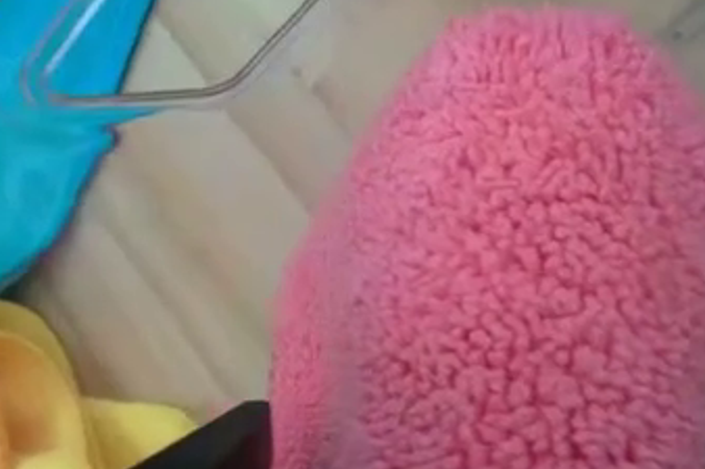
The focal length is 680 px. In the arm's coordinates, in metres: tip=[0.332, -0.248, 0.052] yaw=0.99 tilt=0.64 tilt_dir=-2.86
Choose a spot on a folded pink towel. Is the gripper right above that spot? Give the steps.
Folded pink towel: pixel (518, 328)
Spot straight below the gripper: (462, 424)
Gap right in the image ~ 0.019 m
Gap up in the image ~ 0.015 m
Image right, in the arm's axes = (cos(yaw), sin(yaw)) = (cos(0.99), sin(0.99)) = (0.549, 0.836)
Image up, in the arm's axes = (-sin(yaw), cos(yaw)) = (-0.836, 0.549)
Move = gap right * image right + gap up * image up = 0.019 * (0.549, 0.836) + 0.015 * (-0.836, 0.549) = (-0.002, 0.024) m
Goal = tip + move = (0.332, -0.248) + (-0.002, 0.024) = (0.330, -0.224) m
Length of the move = sqrt((-0.002)**2 + 0.024**2) = 0.024 m
Lined up (within 0.02 m)? 0.024 >= 0.02, so no
